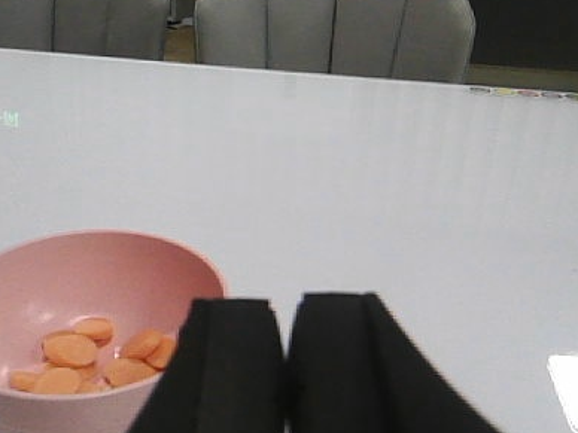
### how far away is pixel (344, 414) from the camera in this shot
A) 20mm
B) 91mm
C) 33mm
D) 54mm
B) 91mm

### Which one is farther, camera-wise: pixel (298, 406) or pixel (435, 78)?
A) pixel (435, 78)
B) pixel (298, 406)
A) pixel (435, 78)

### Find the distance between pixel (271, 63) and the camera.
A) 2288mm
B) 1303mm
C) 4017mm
B) 1303mm

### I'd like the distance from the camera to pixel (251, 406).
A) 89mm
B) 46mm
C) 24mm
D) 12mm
A) 89mm

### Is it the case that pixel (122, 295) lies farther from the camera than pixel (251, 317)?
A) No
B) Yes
B) Yes

